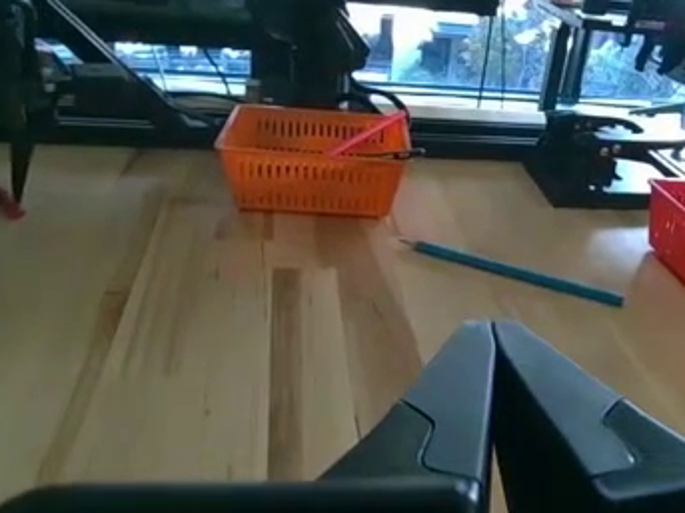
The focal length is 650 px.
### What's the distance from my viewpoint to pixel x=0, y=62?
0.417 meters

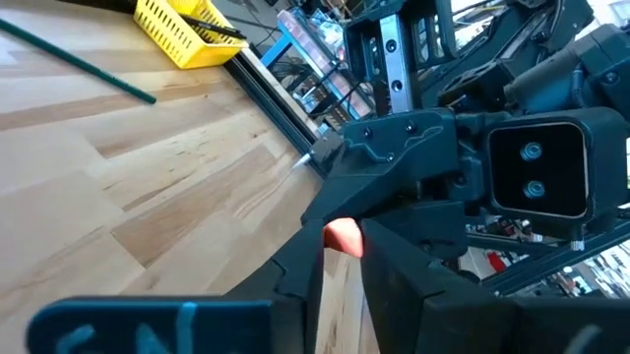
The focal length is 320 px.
### What's the distance from my viewpoint to pixel x=71, y=175?
0.232 meters

